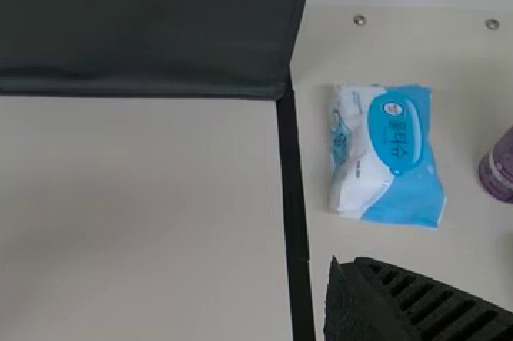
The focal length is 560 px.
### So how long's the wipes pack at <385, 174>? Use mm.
approx. 117 millimeters

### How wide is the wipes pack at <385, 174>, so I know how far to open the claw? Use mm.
approx. 82 millimeters

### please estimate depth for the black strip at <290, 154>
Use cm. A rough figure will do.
approx. 51 centimeters

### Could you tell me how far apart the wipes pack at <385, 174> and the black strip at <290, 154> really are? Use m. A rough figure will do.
approx. 0.10 meters

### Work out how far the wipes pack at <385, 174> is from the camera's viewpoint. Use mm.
approx. 447 millimeters

